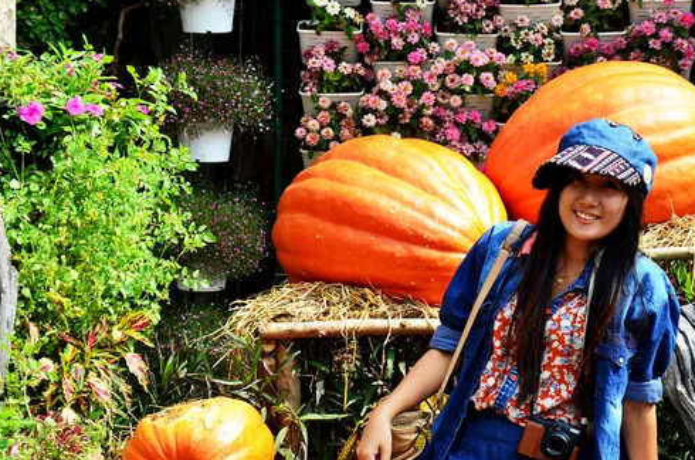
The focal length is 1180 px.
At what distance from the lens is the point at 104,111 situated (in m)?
3.74

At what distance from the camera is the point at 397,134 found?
16.4 ft

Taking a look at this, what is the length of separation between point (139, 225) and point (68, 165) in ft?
0.98

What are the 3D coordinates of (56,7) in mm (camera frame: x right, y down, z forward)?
(-1249, -951, 5071)

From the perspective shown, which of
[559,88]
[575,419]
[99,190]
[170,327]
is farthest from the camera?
[170,327]

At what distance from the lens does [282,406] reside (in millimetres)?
3638

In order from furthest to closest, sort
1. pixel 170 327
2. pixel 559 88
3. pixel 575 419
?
pixel 170 327 → pixel 559 88 → pixel 575 419

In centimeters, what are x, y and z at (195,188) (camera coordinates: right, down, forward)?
(-68, -19, 525)

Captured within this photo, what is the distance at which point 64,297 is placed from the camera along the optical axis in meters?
3.41

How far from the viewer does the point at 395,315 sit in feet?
12.1

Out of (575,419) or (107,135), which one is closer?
(575,419)

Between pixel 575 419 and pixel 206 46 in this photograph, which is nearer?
pixel 575 419

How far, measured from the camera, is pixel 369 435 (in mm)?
2774

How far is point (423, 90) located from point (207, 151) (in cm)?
97

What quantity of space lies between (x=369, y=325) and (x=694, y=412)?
977 millimetres

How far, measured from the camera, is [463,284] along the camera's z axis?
2929mm

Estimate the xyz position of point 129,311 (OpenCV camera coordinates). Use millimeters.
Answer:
(-665, 249, 3615)

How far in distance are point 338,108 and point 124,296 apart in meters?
1.80

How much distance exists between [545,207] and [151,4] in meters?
2.85

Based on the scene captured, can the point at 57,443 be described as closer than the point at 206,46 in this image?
Yes

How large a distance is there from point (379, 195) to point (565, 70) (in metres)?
1.54

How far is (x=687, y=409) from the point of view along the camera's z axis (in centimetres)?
323

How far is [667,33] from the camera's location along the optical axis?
4.84m
